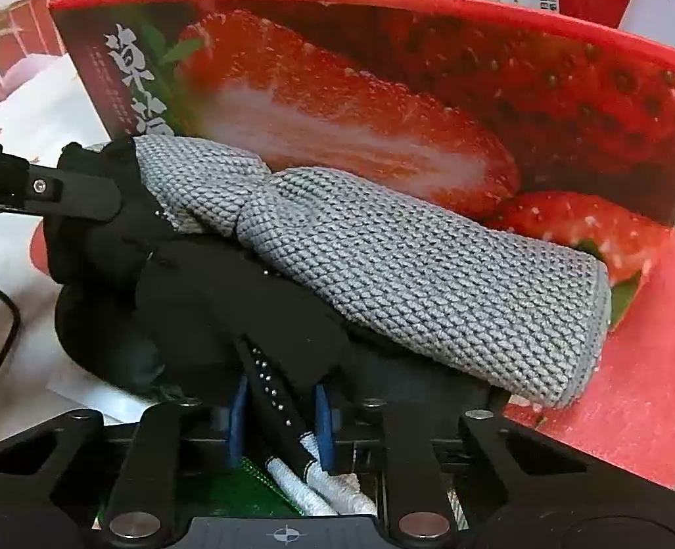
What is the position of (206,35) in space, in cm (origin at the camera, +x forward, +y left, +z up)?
(17.7, 5.1, 9.7)

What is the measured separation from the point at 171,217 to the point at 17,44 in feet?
1.384

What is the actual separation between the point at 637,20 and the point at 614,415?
0.701ft

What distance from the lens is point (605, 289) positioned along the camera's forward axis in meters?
0.153

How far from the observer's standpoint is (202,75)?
19.7 cm

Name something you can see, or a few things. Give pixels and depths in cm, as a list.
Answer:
- black garment (238, 306): 16.3 cm
- grey knit roll (403, 280): 16.2 cm
- box (436, 89): 15.0 cm

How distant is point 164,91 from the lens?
0.219 meters

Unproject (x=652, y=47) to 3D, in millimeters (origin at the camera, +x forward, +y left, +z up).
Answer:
(101, -86, 59)

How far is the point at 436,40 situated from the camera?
5.34 inches

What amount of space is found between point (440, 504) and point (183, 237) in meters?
0.166

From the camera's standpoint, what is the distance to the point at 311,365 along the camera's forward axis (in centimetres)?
13.4

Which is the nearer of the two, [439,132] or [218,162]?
[439,132]

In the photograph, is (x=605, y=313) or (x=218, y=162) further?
(x=218, y=162)

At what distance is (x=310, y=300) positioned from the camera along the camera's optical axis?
0.167m

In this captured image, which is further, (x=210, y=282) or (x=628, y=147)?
(x=210, y=282)

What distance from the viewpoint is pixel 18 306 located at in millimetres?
245

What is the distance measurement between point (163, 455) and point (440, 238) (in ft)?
0.398

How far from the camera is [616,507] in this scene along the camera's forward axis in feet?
0.185
